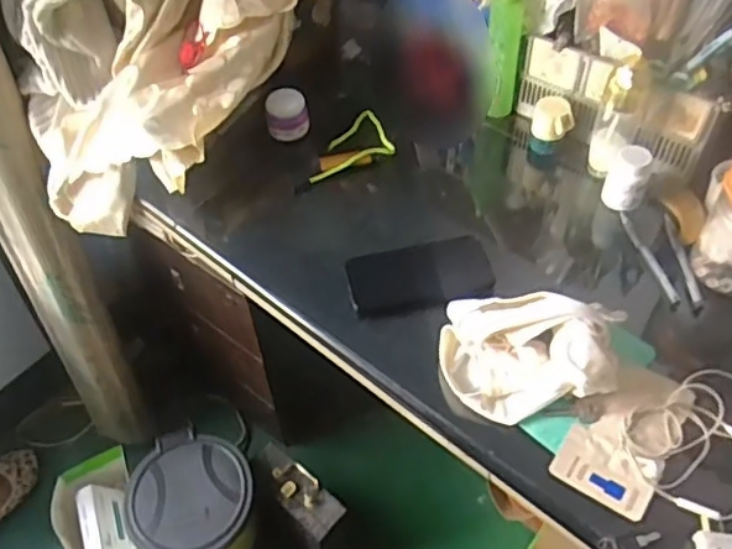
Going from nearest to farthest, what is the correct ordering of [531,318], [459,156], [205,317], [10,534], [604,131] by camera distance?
1. [531,318]
2. [604,131]
3. [459,156]
4. [205,317]
5. [10,534]

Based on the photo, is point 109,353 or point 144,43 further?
point 109,353

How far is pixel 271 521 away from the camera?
1.316m

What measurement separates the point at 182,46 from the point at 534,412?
0.656 meters

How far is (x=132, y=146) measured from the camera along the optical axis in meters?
0.888

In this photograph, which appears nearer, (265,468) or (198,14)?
(198,14)

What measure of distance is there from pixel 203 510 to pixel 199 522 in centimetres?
2.2

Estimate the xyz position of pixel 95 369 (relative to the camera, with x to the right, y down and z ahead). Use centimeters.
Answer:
(-54.1, 18.9, 136.1)

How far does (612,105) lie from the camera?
82.2 centimetres

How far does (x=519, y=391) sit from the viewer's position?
0.694 metres

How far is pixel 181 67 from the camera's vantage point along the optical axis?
0.941 meters

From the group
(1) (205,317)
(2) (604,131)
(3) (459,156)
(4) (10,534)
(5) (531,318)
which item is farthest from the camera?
(4) (10,534)

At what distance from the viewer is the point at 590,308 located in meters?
0.686

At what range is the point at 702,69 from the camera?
2.582 ft

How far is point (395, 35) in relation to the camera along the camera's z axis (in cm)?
106.7

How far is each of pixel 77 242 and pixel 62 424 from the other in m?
0.772

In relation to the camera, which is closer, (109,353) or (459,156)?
(459,156)

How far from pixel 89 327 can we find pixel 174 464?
304 millimetres

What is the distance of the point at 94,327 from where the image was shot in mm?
1286

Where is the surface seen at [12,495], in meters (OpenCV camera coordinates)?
(-0.756, 0.473, 1.446)

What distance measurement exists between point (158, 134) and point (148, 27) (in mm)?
166

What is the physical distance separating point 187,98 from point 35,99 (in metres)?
0.295

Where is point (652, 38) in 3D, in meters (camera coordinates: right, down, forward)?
(0.319, -0.263, 0.794)
